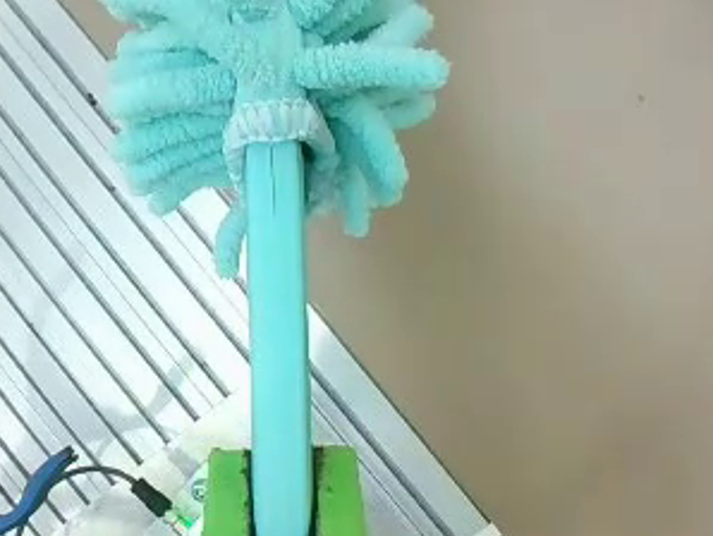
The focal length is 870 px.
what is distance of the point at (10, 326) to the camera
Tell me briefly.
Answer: The point at (10, 326) sits about 60.0 cm away.
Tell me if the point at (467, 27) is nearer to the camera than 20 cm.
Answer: No.
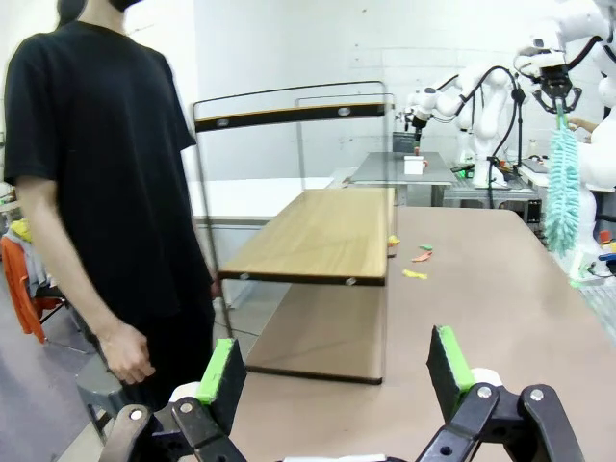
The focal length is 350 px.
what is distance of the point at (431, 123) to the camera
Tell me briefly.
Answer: The point at (431, 123) sits about 309.6 cm away.
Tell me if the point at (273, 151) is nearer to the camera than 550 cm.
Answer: Yes.
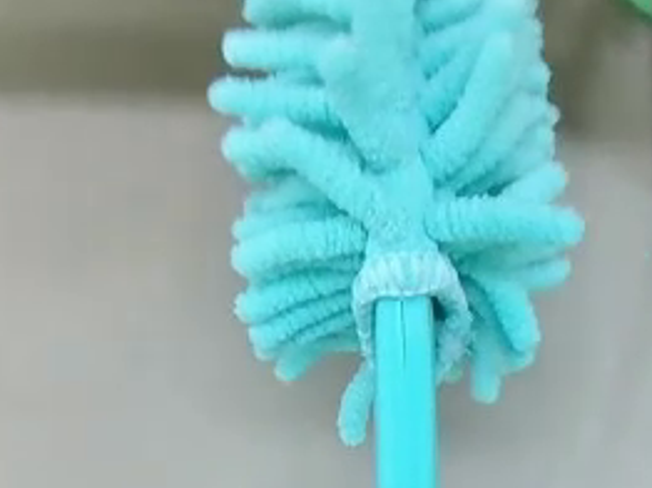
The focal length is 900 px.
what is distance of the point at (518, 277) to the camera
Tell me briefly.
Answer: The point at (518, 277) sits about 14.5 cm away.
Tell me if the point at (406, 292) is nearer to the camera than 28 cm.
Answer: Yes.
